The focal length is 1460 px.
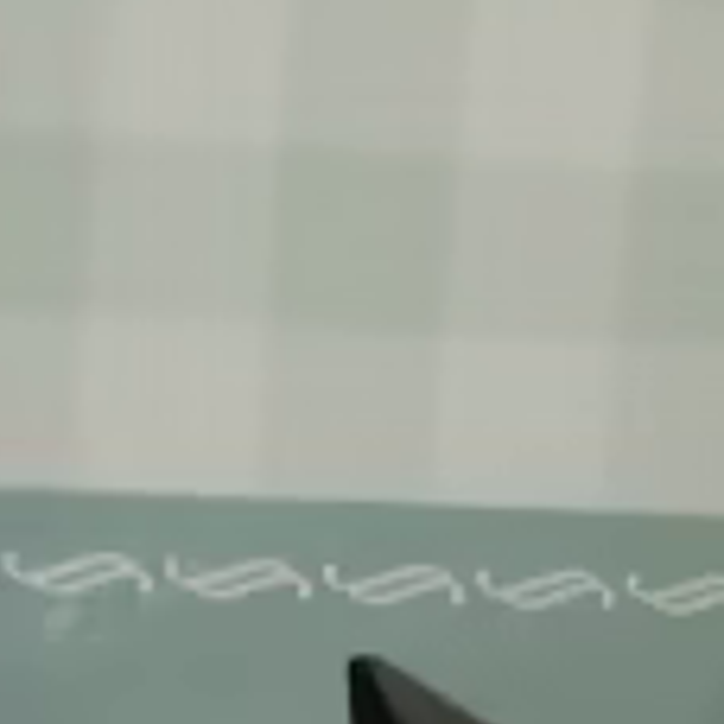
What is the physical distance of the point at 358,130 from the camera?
34.0 cm

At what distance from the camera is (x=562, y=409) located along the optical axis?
0.356m

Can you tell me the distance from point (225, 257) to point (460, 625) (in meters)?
0.105

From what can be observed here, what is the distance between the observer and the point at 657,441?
364 millimetres

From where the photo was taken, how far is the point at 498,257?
35.0 centimetres

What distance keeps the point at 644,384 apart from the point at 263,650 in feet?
0.365

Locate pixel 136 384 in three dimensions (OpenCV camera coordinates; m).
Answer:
(-0.051, 0.005, 0.331)

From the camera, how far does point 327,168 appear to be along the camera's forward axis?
339mm

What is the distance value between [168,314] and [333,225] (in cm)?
4.3

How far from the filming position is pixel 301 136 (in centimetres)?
33.7

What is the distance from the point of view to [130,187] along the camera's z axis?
0.328 metres

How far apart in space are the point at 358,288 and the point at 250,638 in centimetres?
8.6

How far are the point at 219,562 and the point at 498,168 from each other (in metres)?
0.113

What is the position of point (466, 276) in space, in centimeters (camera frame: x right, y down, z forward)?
(2.4, -2.0, 34.8)

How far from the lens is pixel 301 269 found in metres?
0.339

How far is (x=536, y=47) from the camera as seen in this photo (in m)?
0.350

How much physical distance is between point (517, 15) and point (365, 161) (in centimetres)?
4.9

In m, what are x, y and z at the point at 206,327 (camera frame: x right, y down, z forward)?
(-0.036, -0.008, 0.334)
